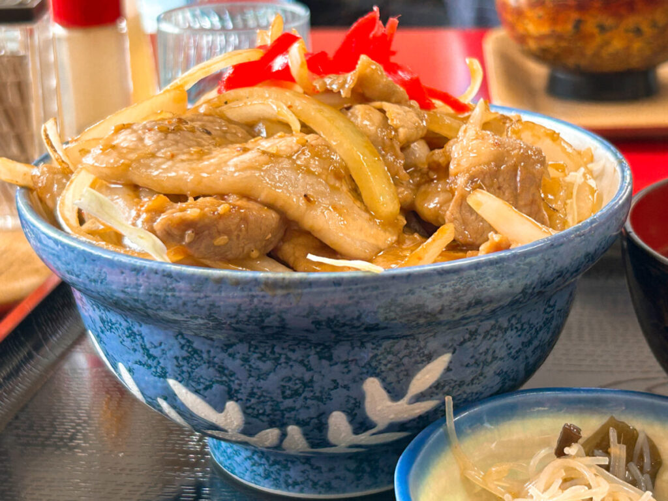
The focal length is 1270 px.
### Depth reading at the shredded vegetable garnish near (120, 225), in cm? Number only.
31.2

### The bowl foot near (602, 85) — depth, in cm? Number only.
73.2

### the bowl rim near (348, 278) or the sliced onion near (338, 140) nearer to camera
bowl rim

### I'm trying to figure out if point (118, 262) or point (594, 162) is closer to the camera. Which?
point (118, 262)

